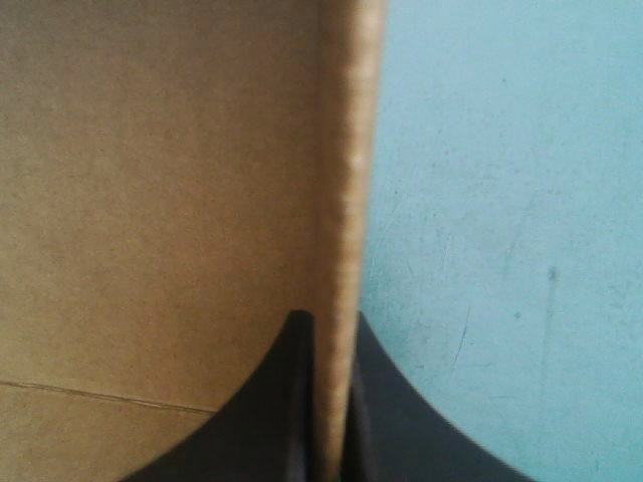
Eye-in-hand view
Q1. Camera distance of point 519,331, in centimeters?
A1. 33.4 cm

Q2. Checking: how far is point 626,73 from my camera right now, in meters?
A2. 0.367 m

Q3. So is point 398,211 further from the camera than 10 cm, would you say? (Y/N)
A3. Y

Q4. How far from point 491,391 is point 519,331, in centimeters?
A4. 4.3 cm

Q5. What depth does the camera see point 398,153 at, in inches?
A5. 14.2 in

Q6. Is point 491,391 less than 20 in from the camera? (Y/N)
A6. Y

